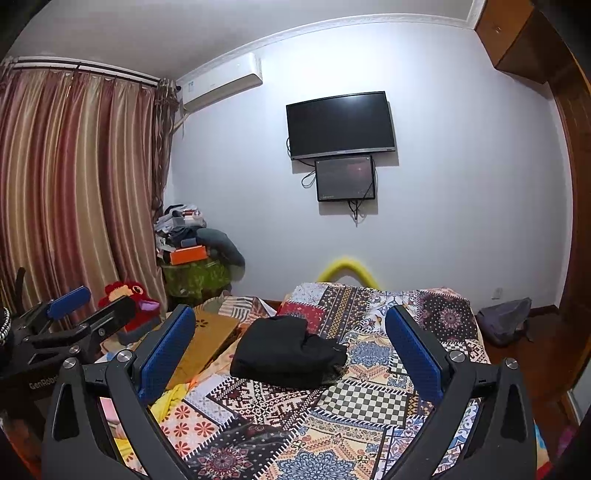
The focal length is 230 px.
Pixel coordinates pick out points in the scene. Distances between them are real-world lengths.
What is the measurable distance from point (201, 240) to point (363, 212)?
3.907 ft

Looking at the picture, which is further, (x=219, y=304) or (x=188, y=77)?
(x=188, y=77)

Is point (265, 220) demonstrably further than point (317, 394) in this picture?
Yes

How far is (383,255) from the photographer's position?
1.501 metres

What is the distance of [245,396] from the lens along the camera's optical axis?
1.476 feet

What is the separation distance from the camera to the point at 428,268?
4.558 ft

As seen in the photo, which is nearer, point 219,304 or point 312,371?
point 312,371

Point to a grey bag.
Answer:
[504, 321]

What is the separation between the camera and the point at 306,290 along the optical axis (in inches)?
35.78

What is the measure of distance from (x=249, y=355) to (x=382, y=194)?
4.304ft

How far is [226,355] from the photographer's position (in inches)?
27.76

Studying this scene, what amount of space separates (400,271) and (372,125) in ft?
3.351

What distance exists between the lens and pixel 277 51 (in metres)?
1.425

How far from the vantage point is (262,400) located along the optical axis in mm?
437

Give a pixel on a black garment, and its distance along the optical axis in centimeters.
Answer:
[288,351], 49.9 centimeters

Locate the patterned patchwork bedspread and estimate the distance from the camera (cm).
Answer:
(369, 399), 40.8 cm

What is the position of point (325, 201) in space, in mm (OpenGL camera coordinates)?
(250, 289, -1524)

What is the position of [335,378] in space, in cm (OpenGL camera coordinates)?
(11.5, -33.3, -48.6)

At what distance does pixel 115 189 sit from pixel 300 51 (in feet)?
6.090

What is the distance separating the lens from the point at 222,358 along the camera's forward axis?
27.34 inches
